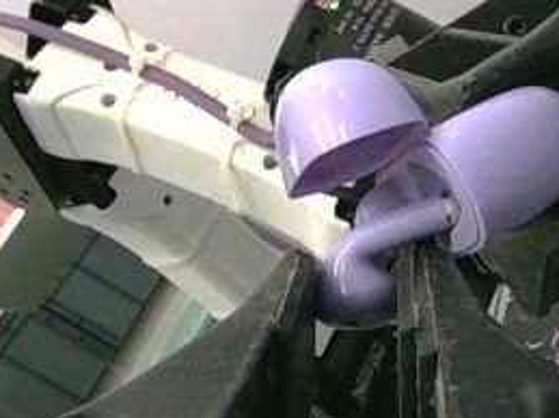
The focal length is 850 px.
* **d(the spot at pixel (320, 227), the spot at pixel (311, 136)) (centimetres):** 23.8
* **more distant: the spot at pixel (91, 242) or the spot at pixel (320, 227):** spot at pixel (91, 242)
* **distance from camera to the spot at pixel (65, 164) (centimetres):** 48.1
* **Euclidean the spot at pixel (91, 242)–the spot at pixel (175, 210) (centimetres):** 237.3
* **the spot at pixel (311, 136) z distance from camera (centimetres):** 13.1
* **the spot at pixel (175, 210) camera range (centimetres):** 52.8
